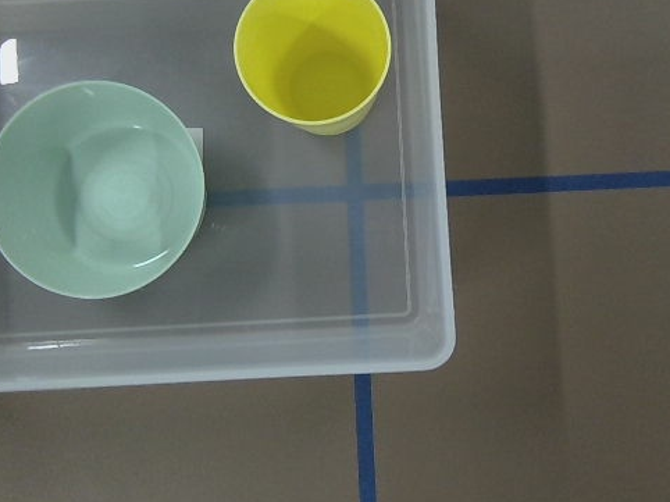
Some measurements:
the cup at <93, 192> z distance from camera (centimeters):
39
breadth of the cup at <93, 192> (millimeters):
118
